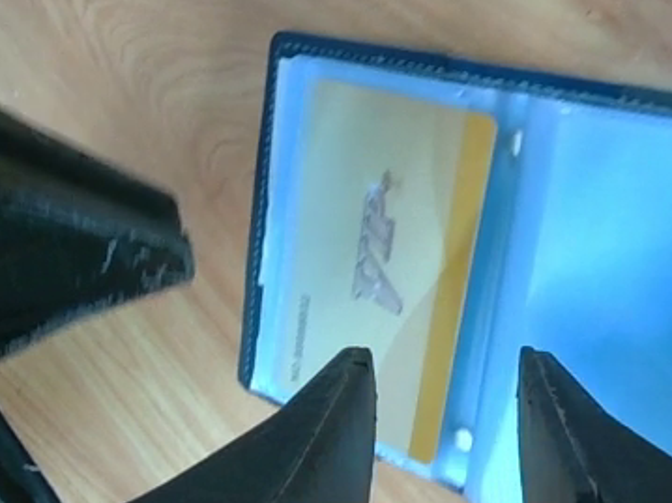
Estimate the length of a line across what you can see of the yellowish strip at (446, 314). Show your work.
Actual span: about 8.5 cm
Endpoints: (420, 460), (483, 114)
Span in pixels = sqrt((483 - 420)^2 + (460 - 114)^2) = 352 px
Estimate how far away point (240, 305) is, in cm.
24.1
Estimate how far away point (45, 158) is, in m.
0.17
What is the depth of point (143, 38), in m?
0.25
